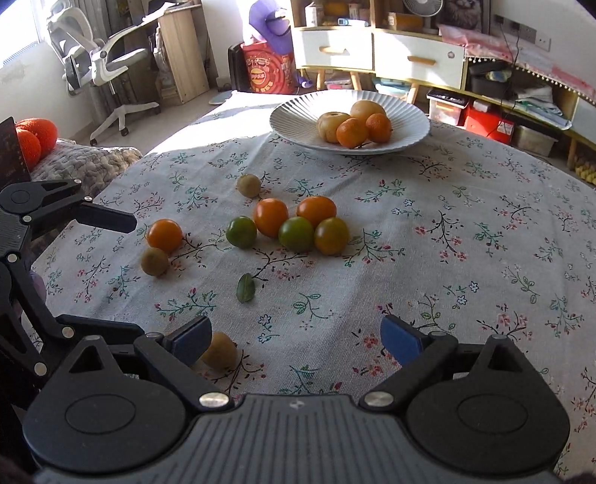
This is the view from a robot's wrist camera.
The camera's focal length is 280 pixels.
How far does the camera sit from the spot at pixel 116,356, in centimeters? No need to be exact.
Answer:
8 cm.
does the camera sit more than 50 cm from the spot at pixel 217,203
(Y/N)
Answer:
N
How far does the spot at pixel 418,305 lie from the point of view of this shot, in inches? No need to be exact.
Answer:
7 in.
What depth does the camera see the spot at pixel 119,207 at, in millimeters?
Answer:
Its depth is about 311 mm.
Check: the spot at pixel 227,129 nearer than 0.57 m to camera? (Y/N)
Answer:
Y
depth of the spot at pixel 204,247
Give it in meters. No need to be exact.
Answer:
It's 0.25 m away.
